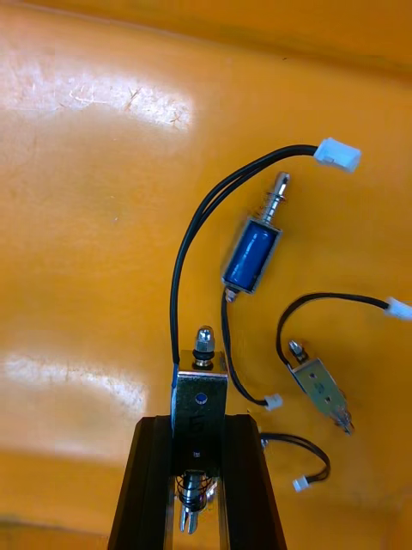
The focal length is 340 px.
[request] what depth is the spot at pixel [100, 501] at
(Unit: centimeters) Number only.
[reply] 19.5
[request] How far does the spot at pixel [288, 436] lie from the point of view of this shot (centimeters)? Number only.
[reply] 18.1
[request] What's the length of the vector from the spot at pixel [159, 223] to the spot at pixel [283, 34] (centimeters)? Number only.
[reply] 8.7
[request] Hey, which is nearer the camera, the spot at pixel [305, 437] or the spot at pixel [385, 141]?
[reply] spot at pixel [385, 141]
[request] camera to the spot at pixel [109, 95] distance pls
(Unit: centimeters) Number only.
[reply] 13.8
